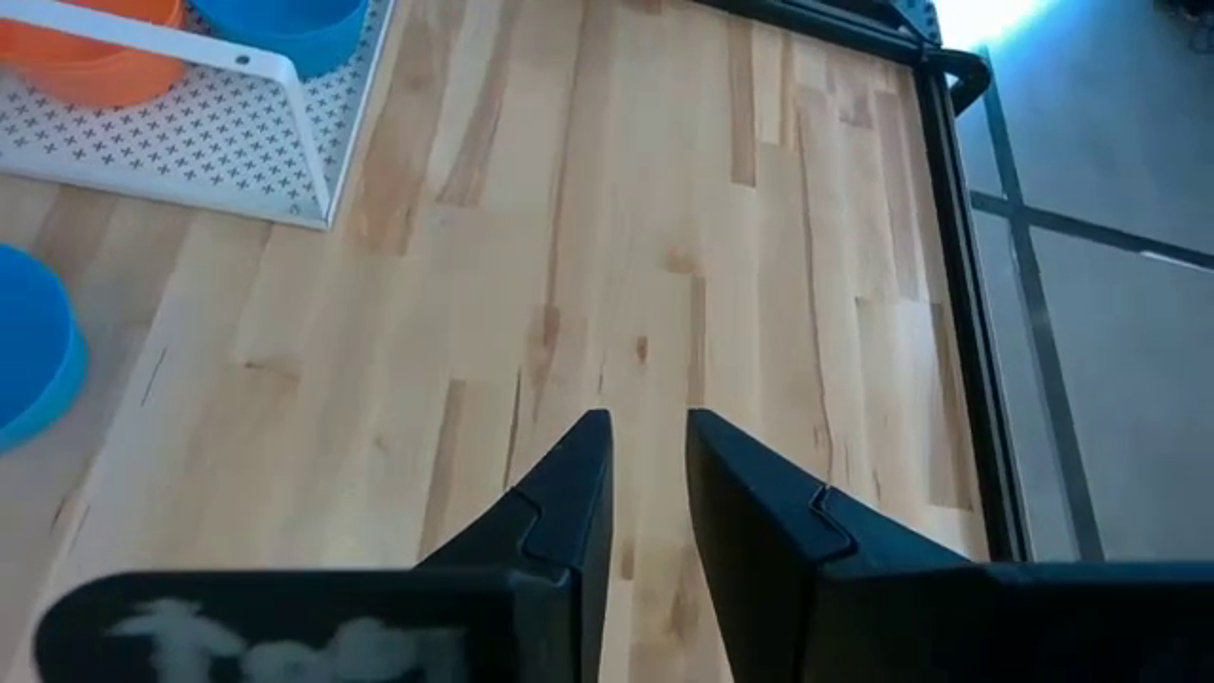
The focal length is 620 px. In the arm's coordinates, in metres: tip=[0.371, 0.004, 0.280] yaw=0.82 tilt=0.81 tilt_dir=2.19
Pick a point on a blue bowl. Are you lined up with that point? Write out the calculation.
Blue bowl: at (44, 351)
Where the gripper would land, going straight down: (521, 566)
Offset right in the image ~ -0.253 m
Offset up in the image ~ 0.092 m
Image right, in the arm's axes = (cos(yaw), sin(yaw)) = (cos(0.82), sin(0.82)) = (0.682, 0.731)
Image up, in the arm's axes = (-sin(yaw), cos(yaw)) = (-0.731, 0.682)
Move = offset right * image right + offset up * image up = -0.253 * (0.682, 0.731) + 0.092 * (-0.731, 0.682) = (-0.240, -0.122) m
Goal = tip + move = (0.371, 0.004) + (-0.240, -0.122) = (0.131, -0.118) m
Length of the move = sqrt((-0.240)**2 + (-0.122)**2) = 0.269 m
Lined up (within 0.02 m)? 0.269 >= 0.02, so no
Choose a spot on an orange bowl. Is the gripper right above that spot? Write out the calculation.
Orange bowl: at (99, 74)
Where the gripper would land, going straight down: (521, 566)
Offset right in the image ~ -0.275 m
Offset up in the image ~ 0.265 m
Image right, in the arm's axes = (cos(yaw), sin(yaw)) = (cos(0.82), sin(0.82)) = (0.682, 0.731)
Image up, in the arm's axes = (-sin(yaw), cos(yaw)) = (-0.731, 0.682)
Move = offset right * image right + offset up * image up = -0.275 * (0.682, 0.731) + 0.265 * (-0.731, 0.682) = (-0.381, -0.020) m
Goal = tip + move = (0.371, 0.004) + (-0.381, -0.020) = (-0.010, -0.016) m
Length of the move = sqrt((-0.381)**2 + (-0.020)**2) = 0.382 m
Lined up (within 0.02 m)? 0.382 >= 0.02, so no
